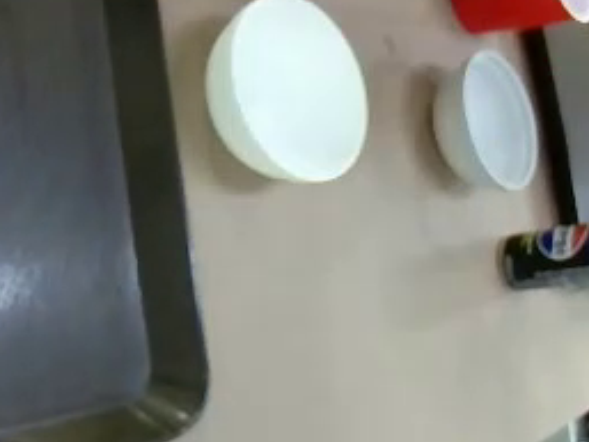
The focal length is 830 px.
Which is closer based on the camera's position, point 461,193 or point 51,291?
point 51,291

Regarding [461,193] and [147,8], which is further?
[461,193]

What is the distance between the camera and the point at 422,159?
637 millimetres

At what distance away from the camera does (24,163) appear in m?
0.39

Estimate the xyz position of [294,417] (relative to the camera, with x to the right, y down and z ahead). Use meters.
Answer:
(0.001, 0.121, 0.503)

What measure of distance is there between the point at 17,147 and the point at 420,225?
331 millimetres

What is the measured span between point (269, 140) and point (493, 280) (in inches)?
11.42

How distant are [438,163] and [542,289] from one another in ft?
0.59

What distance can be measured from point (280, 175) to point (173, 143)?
7.2 cm

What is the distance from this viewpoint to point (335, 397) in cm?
53.4

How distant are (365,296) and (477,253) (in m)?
0.15

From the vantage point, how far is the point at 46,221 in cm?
39.9

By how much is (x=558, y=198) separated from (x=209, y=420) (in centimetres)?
47.4

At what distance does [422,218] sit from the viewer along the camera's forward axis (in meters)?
0.63

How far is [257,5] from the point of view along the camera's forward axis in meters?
0.48

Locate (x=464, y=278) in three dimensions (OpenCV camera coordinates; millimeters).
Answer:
(136, 45, 654)

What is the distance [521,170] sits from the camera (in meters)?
0.69

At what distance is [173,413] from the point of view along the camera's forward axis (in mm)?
420

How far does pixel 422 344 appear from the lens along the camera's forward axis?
60.8 cm

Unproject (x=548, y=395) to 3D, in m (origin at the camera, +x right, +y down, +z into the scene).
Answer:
(0.235, 0.158, 0.730)

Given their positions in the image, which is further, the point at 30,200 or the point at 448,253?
the point at 448,253
